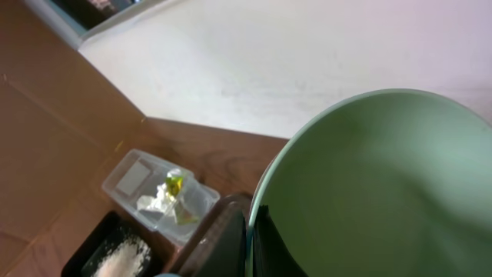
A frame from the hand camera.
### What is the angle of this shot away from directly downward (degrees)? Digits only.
52

